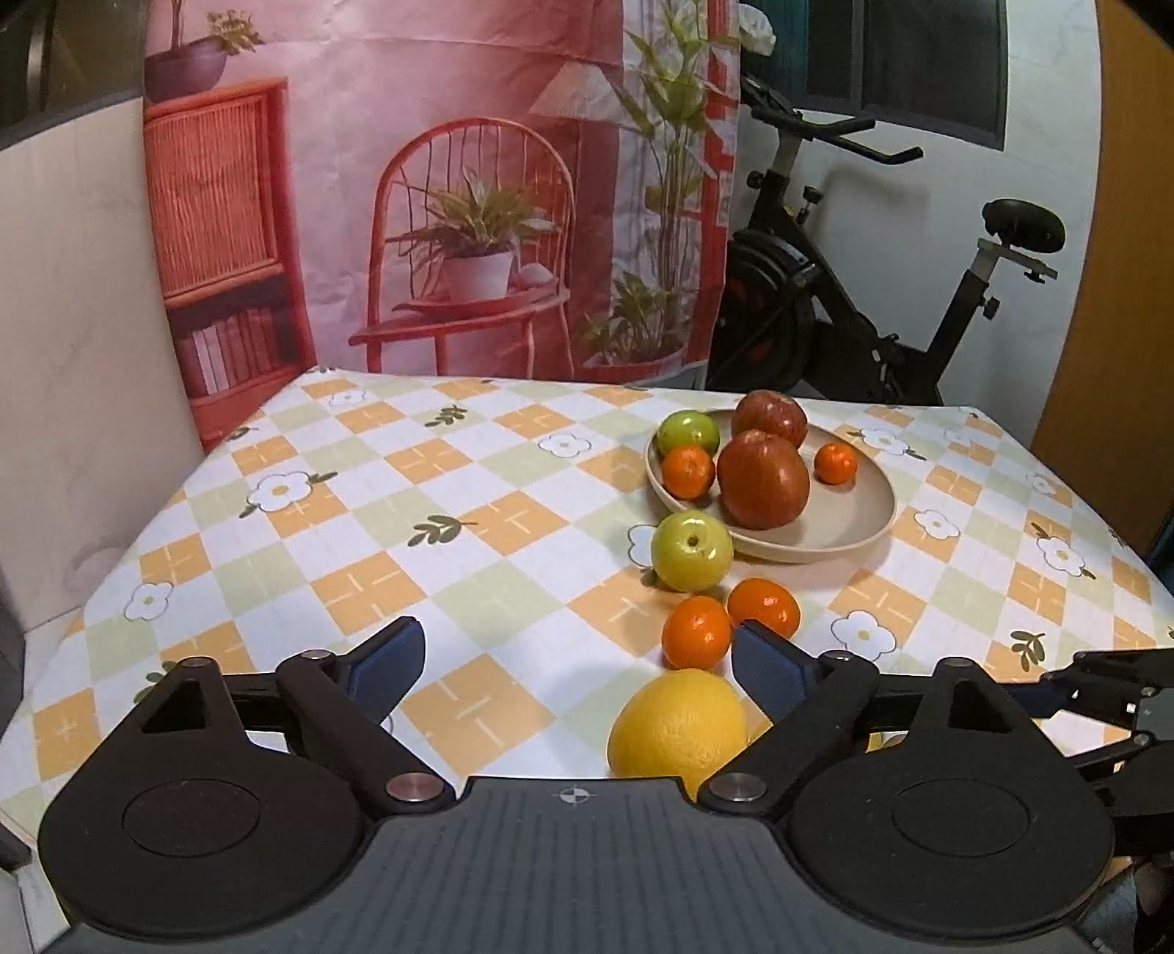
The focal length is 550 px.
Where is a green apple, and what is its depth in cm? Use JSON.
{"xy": [690, 544], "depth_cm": 29.8}
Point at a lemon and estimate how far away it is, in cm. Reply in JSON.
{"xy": [682, 726], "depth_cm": 18.5}
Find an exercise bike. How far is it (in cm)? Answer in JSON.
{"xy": [772, 339], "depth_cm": 137.3}
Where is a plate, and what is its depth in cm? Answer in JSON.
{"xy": [845, 518], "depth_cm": 37.6}
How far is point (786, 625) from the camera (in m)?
0.266
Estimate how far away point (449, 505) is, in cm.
38.3
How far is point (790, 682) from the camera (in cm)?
10.4
